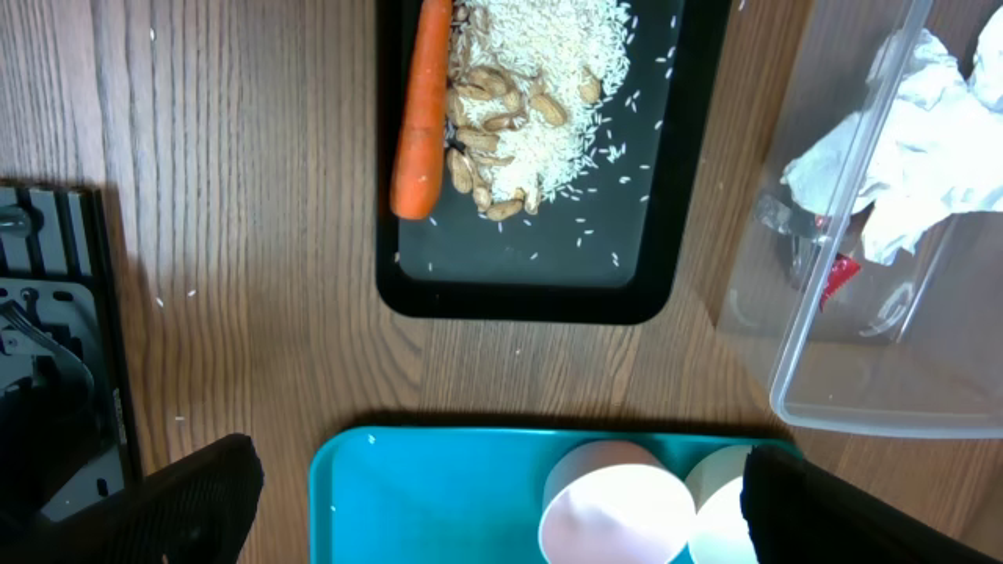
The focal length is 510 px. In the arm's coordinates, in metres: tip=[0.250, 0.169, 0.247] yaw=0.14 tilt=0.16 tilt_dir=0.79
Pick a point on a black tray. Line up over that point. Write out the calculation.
Black tray: pixel (486, 282)
Where the gripper would land: (455, 198)
Gap right in the image ≈ 0.020 m
Gap up in the image ≈ -0.060 m
Image right, in the arm's axes = (cos(yaw), sin(yaw)) = (cos(0.14), sin(0.14)) = (0.990, 0.140)
Image up, in the arm's axes = (-sin(yaw), cos(yaw)) = (-0.140, 0.990)
Move = gap right * image right + gap up * image up = 0.020 * (0.990, 0.140) + (-0.060) * (-0.140, 0.990) = (0.028, -0.057) m
Target = tip + move = (0.250, 0.169) + (0.028, -0.057) = (0.278, 0.112) m
Distance to move = sqrt(0.028^2 + (-0.057)^2) = 0.064 m
Lined up to begin with (within 0.02 m)? 0.064 >= 0.02, so no
